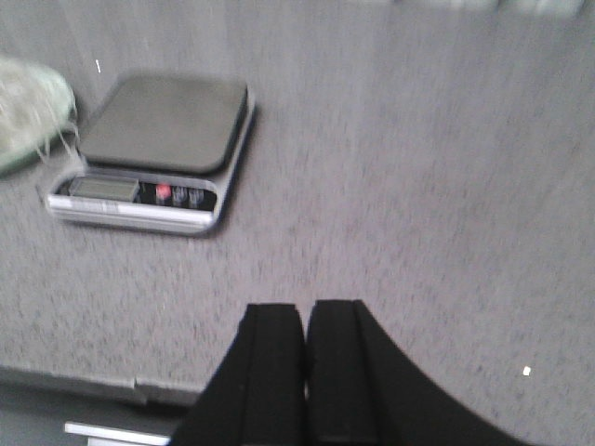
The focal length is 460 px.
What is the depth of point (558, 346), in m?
0.34
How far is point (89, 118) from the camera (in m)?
0.49
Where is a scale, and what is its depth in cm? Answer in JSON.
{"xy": [160, 149], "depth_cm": 41.2}
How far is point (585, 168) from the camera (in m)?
0.46
